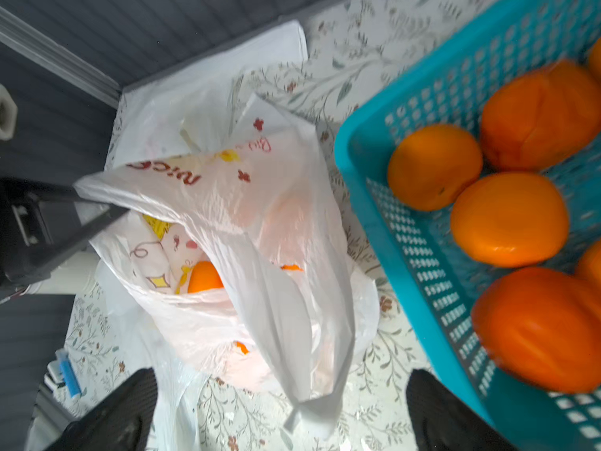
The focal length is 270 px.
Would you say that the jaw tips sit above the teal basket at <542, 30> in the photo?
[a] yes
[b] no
b
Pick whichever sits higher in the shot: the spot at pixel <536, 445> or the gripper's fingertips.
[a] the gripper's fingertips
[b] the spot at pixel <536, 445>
a
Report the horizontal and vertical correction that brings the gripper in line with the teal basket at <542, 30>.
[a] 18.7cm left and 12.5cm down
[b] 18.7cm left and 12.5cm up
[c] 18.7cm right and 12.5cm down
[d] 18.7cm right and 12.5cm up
d
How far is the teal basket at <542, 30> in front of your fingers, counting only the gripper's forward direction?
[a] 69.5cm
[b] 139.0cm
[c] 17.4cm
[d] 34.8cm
c
